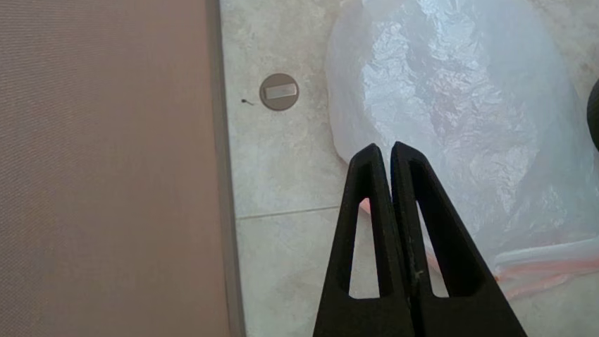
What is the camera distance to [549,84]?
55.0 cm

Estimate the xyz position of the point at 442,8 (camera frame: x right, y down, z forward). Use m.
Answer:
(0.169, -0.189, 0.538)

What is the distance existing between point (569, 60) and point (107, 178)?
671 mm

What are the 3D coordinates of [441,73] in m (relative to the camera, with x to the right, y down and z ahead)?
(0.164, -0.110, 0.527)

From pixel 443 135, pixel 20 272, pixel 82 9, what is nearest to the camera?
pixel 20 272

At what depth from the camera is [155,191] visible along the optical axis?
43.7 centimetres

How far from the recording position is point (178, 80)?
530 millimetres

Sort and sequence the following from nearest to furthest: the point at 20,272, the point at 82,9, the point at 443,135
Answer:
the point at 20,272 < the point at 82,9 < the point at 443,135

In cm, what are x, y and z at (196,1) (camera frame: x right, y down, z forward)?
(-13.6, -22.2, 63.8)

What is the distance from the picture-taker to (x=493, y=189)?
1.706 feet

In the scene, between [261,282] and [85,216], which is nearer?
[85,216]

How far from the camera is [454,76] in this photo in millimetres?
528

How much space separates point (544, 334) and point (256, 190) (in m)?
0.45

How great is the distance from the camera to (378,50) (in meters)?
0.53

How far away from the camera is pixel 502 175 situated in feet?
1.71

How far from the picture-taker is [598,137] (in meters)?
0.60

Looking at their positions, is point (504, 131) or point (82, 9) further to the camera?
point (504, 131)

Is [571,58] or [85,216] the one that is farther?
[571,58]

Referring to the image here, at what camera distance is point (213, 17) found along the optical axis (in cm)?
70.2

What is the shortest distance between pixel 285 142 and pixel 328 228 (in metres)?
0.14

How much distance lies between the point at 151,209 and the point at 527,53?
465 mm

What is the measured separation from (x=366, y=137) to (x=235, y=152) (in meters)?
0.23

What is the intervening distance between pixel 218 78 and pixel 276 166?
5.90 inches
